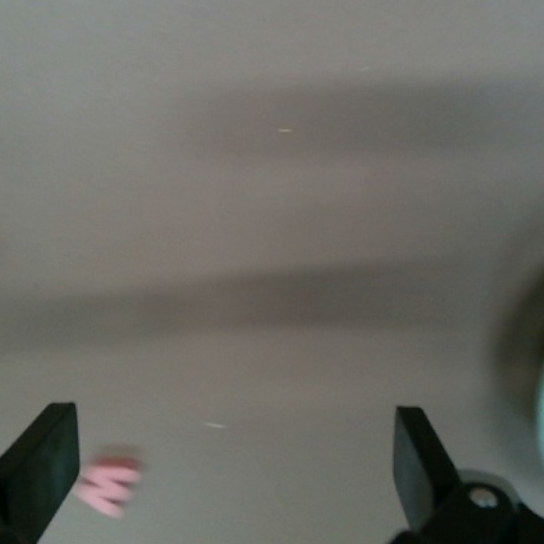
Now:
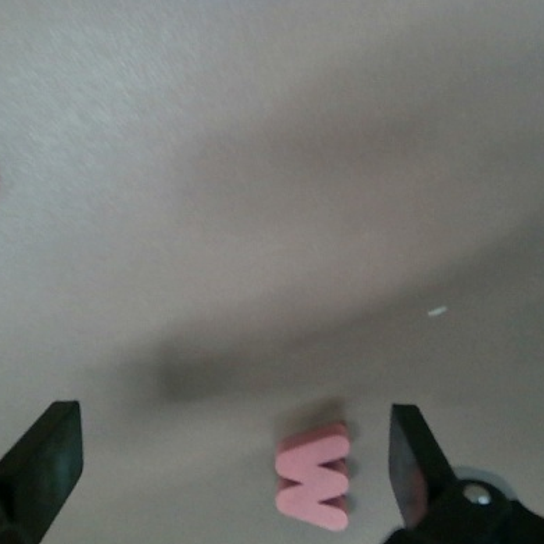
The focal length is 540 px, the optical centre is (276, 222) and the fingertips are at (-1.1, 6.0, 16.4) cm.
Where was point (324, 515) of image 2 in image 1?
[107, 507]
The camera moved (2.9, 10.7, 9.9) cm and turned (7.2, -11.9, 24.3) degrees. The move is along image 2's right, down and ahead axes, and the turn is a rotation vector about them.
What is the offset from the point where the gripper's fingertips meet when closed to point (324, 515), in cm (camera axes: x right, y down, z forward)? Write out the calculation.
In image 1: (107, 507)
Lens distortion: small
With the camera's turn undone = (107, 507) rotated by (-7.2, 11.9, -24.3) degrees = (365, 617)
Disparity in y = 617 - 515 = 102 px
Pixels from centre = 617 - 222 = 395 px
Depth = (focal length * move down - pixels from centre * move ahead) / disparity = (540 * 10.7 - 395 * 9.9) / 102 = (5778 - 3910.5) / 102 = 1867.5 / 102 = 18.3 cm
Right of the camera = (x - centre x) * depth / focal length = (324 - 276) * 18.3 / 540 = 1.6 cm
Down from the camera = (y - centre y) * depth / focal length = (515 - 222) * 18.3 / 540 = 9.9 cm
Offset = (right, down, depth) - fingertips = (1.6, 9.9, 18.3) - (-1.1, 6.0, 16.4) = (2.7, 3.9, 1.9) cm
Between the fingers? no
